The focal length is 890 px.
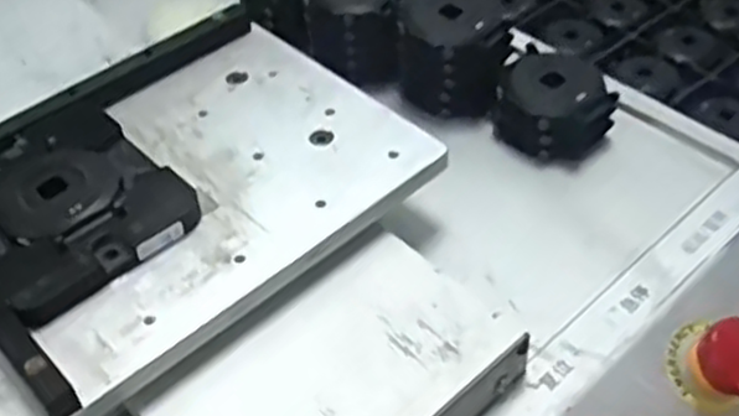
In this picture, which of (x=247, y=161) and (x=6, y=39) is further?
(x=6, y=39)

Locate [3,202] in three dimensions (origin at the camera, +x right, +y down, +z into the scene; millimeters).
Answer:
(-140, -2, 340)

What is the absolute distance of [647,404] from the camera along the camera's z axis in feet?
1.112

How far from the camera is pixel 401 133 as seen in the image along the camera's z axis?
1.234 feet

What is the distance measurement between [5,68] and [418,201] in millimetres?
221

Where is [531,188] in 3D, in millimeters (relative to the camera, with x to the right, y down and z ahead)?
(74, -9, 409)

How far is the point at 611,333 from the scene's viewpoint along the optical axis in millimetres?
351

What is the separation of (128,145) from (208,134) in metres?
0.034

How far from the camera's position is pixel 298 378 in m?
0.315

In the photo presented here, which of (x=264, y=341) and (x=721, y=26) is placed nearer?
(x=264, y=341)

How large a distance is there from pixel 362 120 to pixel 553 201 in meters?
0.095

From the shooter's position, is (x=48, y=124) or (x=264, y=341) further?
(x=48, y=124)

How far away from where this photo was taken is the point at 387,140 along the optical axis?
37.4cm

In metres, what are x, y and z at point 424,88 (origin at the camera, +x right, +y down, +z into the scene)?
(0.027, -0.059, 0.439)

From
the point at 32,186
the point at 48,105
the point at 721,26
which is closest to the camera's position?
the point at 32,186

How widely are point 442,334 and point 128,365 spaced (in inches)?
4.36

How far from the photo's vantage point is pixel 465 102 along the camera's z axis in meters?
0.429

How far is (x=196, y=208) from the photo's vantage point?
34.7 cm

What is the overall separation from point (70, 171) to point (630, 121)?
0.260 m

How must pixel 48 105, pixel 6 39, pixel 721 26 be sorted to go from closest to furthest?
1. pixel 48 105
2. pixel 6 39
3. pixel 721 26

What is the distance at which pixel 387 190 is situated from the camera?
1.162ft

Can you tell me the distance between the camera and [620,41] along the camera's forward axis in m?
0.690

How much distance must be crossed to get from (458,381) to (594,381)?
58 mm
